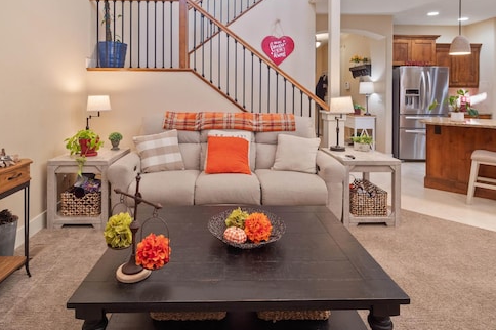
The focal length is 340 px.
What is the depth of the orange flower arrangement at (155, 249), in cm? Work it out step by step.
Opposite edges: (153, 233), (153, 270)
Actual size: about 15.0 cm
Size in the image = 270 - 233 = 37 px
Depth = focal length * actual size / size in the image = 340 * 15.0 / 37 = 137.8 cm
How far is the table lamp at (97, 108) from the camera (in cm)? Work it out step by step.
Opposite edges: (89, 95), (88, 129)
Actual size: about 37.7 cm
Size in the image = sqrt((89 - 88)^2 + (129 - 95)^2) = 34 px
Depth = focal length * actual size / size in the image = 340 * 37.7 / 34 = 377.0 cm
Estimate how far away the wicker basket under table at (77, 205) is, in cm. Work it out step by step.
Opposite edges: (58, 203), (101, 203)
Actual size: about 40.7 cm
Size in the image = 101 - 58 = 43 px
Depth = focal length * actual size / size in the image = 340 * 40.7 / 43 = 321.8 cm
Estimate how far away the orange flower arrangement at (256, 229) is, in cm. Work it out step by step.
Opposite edges: (258, 212), (258, 243)
Actual size: about 15.3 cm
Size in the image = 243 - 212 = 31 px
Depth = focal length * actual size / size in the image = 340 * 15.3 / 31 = 167.8 cm
